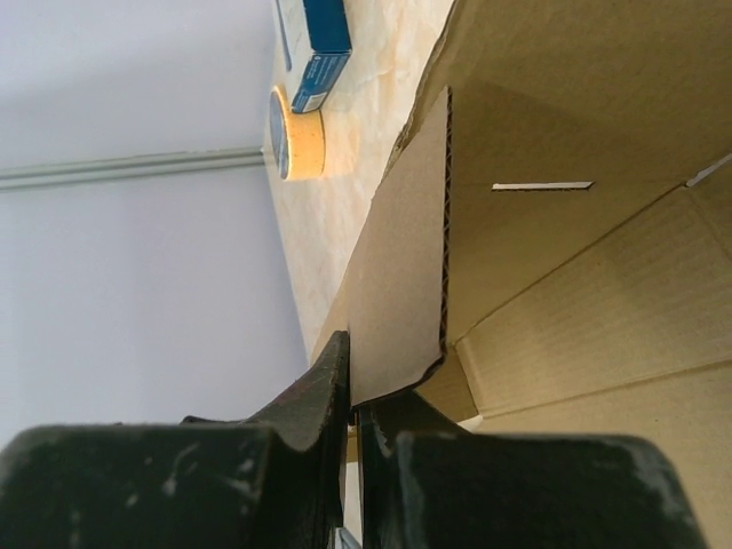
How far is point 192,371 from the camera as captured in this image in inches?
31.21

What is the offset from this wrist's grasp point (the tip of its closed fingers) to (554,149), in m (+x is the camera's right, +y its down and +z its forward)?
(0.053, -0.054, -0.032)

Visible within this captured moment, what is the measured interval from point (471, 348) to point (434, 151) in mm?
197

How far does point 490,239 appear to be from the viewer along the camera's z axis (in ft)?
0.519

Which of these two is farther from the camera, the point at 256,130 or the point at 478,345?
the point at 256,130

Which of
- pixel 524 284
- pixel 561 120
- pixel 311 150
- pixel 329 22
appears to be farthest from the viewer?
pixel 311 150

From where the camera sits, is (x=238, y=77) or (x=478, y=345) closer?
(x=478, y=345)

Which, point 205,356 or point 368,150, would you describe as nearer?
point 368,150

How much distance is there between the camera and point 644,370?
0.160m

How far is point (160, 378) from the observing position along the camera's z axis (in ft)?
2.545

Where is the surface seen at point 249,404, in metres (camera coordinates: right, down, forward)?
(-0.210, 0.228, 0.808)

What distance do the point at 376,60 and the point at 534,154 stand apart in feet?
0.779

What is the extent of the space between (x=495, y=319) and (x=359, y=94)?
0.727ft

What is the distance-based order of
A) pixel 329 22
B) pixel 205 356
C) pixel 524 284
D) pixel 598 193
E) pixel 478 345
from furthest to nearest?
pixel 205 356 → pixel 329 22 → pixel 478 345 → pixel 524 284 → pixel 598 193

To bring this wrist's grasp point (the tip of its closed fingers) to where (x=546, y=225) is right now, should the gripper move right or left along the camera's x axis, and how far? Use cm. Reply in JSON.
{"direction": "right", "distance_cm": 6.6}

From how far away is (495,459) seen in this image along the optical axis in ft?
0.108

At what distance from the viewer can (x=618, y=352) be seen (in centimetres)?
16.9

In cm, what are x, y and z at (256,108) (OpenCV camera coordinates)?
(-18.5, -28.9, 75.8)

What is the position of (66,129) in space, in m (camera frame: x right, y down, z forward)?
(-0.467, -0.232, 0.692)

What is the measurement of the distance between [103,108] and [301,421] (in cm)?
75.2

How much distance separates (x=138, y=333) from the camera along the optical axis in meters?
0.781

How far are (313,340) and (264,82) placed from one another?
0.413 meters

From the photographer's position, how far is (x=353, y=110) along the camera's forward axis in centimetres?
37.8

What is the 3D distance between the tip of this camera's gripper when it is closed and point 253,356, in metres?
0.718

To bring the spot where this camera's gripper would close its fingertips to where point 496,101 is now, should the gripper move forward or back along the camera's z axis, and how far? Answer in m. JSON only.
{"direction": "back", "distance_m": 0.049}

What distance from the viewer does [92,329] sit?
0.761m

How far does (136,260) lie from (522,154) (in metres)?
0.825
